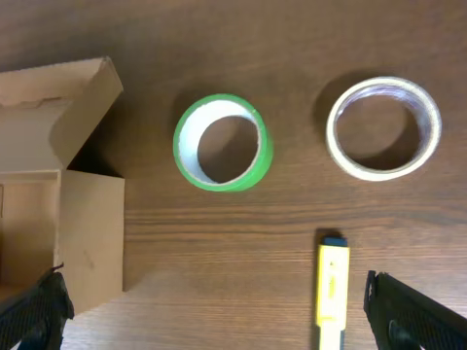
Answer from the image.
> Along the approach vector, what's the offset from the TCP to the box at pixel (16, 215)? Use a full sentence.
Along the gripper's pointing direction, the box at pixel (16, 215) lies ahead of the fingertips by 278 millimeters.
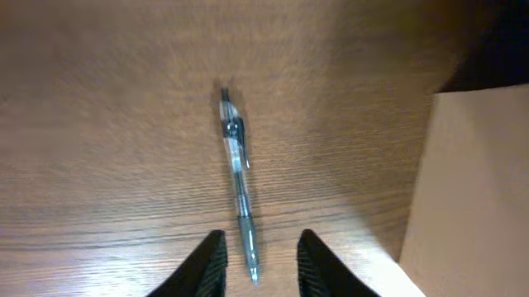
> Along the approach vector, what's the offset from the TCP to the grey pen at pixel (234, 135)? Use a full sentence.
Along the gripper's pointing direction, the grey pen at pixel (234, 135) lies ahead of the fingertips by 94 millimeters.
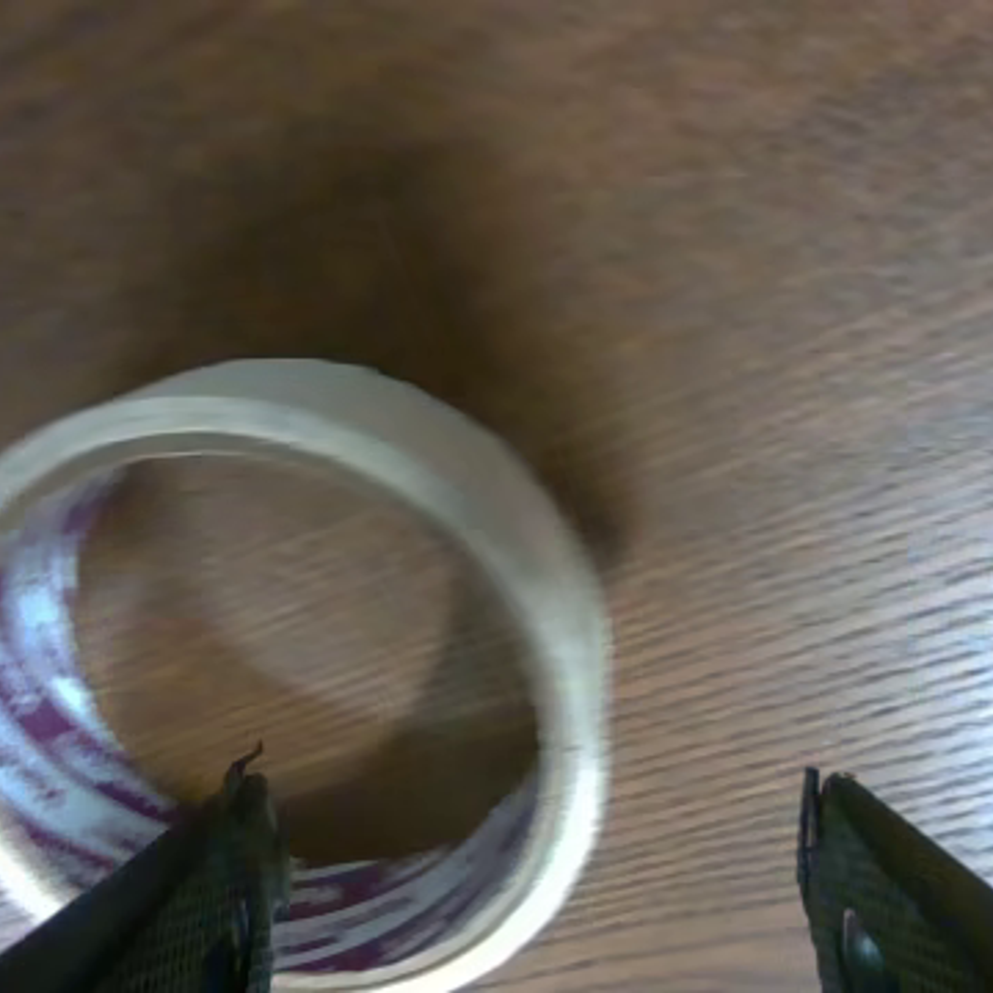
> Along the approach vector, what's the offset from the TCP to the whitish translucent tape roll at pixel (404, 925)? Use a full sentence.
Along the gripper's pointing direction, the whitish translucent tape roll at pixel (404, 925) lies ahead of the fingertips by 21 millimeters.
